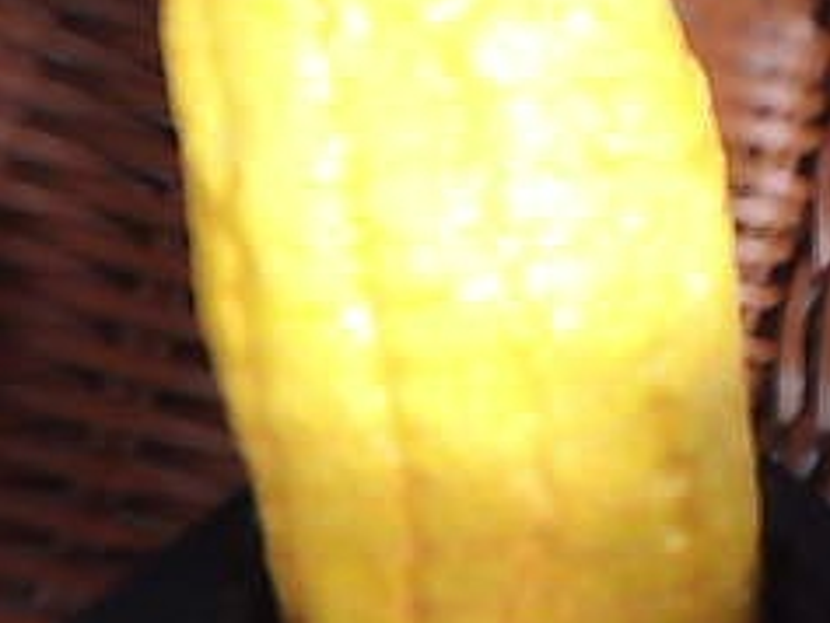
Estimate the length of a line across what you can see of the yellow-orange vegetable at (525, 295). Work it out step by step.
True size ~ 3.5 cm
Endpoints: (208, 337), (733, 268)
Size in pixels = sqrt((733 - 208)**2 + (337 - 268)**2) = 530 px
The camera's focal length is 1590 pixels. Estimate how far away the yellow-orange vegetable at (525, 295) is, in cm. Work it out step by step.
Depth = focal length * true size / size in pixels = 1590 * 3.5 / 530 = 10.5 cm
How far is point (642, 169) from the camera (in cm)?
10.3
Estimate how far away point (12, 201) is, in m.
0.185
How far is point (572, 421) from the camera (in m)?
0.101
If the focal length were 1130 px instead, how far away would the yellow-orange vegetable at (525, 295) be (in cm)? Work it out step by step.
Depth = focal length * true size / size in pixels = 1130 * 3.5 / 530 = 7.5 cm
